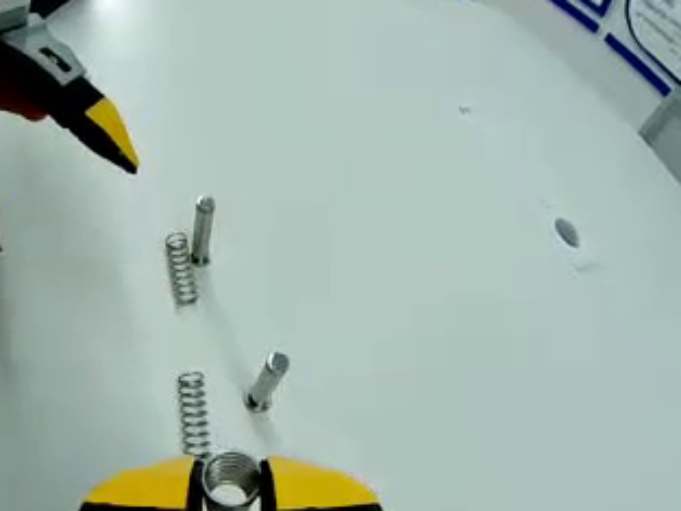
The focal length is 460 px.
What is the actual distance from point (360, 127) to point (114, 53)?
29.2cm

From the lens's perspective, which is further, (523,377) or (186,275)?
(523,377)

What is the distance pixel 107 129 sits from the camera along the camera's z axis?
22.8cm

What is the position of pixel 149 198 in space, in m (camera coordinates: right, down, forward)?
(-0.146, -0.044, 0.329)

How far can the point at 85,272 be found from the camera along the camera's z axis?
0.901 ft

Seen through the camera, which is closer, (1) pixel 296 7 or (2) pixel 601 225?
(2) pixel 601 225

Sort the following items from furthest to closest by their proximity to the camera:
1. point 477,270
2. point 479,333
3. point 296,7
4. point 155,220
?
point 296,7
point 477,270
point 479,333
point 155,220

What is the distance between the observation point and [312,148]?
0.43 metres

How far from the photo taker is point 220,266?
0.31m

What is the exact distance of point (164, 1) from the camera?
562mm

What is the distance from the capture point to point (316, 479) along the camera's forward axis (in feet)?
0.32

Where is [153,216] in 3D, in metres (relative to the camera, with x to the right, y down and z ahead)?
(-0.138, -0.029, 0.321)

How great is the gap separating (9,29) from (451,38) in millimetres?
740

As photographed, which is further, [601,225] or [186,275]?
[601,225]

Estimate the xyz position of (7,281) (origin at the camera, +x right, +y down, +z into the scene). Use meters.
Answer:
(-0.219, 0.019, 0.248)

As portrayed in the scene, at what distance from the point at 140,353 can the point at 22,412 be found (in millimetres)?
82

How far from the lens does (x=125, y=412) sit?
230 millimetres

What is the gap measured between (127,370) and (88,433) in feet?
0.15

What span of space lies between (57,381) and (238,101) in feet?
1.06

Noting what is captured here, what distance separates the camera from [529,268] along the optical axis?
42.0 cm

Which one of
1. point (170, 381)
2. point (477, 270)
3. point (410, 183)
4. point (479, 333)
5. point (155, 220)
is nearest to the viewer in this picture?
point (170, 381)

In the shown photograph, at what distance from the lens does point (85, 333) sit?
0.25m

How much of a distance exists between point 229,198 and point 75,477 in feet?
0.77
